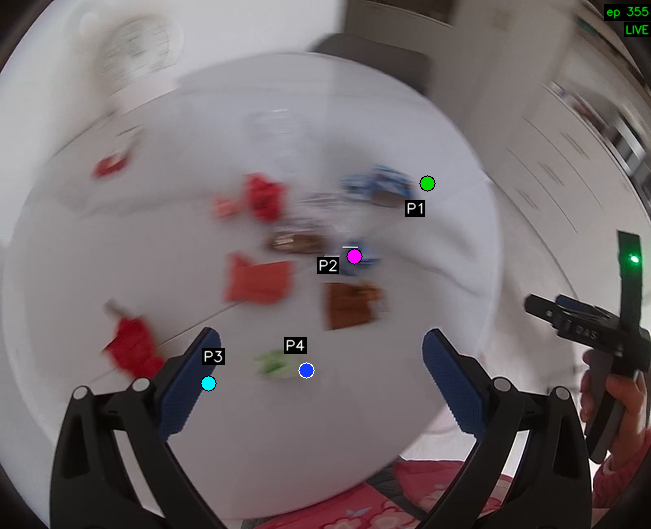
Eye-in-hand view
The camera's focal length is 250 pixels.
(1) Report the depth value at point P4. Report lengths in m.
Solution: 0.246 m.
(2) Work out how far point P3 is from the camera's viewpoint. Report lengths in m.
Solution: 0.228 m.
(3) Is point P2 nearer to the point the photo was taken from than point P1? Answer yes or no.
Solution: Yes.
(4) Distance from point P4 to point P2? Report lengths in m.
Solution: 0.133 m.
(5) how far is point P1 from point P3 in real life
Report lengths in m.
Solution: 0.432 m.
